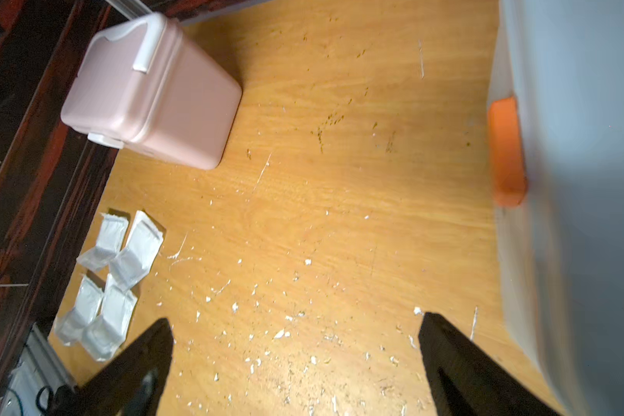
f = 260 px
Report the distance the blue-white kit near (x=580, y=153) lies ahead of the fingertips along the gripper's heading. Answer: 30 mm
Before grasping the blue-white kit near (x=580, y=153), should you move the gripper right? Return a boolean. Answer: True
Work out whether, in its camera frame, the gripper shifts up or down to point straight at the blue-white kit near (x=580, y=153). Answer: Up
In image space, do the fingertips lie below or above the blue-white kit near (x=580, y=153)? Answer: Below
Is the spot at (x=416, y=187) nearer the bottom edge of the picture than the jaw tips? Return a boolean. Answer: False
